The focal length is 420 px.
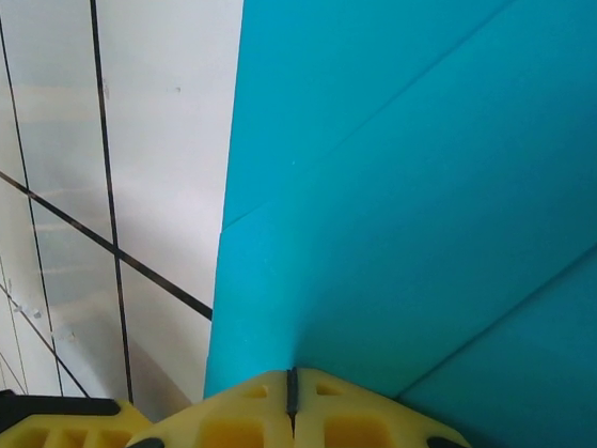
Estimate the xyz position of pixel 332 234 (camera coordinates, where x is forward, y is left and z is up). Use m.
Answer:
(0.079, -0.006, -0.002)

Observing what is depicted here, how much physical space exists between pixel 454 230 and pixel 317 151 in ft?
0.092

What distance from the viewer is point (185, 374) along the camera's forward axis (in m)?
0.132

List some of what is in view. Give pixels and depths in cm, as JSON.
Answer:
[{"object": "sheet", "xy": [424, 190], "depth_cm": 6.5}]

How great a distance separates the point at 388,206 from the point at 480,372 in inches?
1.15

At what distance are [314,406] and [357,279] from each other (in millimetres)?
23

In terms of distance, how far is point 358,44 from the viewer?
68mm

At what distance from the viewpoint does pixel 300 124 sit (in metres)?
0.079

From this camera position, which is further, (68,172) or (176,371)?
(68,172)

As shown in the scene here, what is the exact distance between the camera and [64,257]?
192 millimetres

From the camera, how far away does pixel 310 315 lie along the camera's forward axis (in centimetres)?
8.7

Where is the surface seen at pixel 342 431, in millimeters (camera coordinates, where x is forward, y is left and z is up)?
(70, -7, -35)

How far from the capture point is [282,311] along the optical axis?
3.63 inches

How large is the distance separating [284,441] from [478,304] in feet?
0.116

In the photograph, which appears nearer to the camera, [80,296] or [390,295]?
[390,295]

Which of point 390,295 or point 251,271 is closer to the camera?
point 390,295

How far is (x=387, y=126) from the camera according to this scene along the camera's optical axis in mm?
67

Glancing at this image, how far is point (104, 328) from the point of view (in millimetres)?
176
